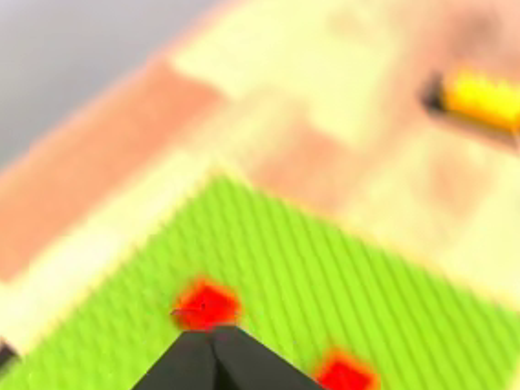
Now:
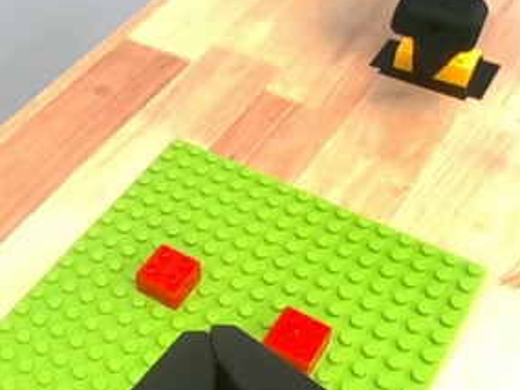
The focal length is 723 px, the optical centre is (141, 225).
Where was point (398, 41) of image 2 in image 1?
[447, 86]
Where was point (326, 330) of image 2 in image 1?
[373, 373]
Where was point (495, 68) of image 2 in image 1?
out of view
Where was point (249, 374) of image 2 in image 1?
on the gripper
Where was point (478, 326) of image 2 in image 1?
out of view
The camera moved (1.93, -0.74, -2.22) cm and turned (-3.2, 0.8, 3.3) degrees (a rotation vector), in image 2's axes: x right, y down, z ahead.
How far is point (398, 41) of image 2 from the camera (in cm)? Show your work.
Same point in image 1: (447, 86)
Lens distortion: small
With the camera's turn undone = (447, 86) rotated by (3.2, -0.8, -3.3) degrees = (429, 27)
Shift in x = 429 − 398 = 31 px
Pixels from centre = 429 − 141 = 288 px
Depth = (focal length × move right − pixels from centre × move ahead) ÷ shift = (723 × 1.93 − 288 × (-2.22)) ÷ 31 = (1395.39 − (-639.36)) ÷ 31 = 2034.75 ÷ 31 = 65.6 cm
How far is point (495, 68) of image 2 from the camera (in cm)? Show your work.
Same point in image 1: out of view, so can't triangulate
Depth ≈ 62.9 cm
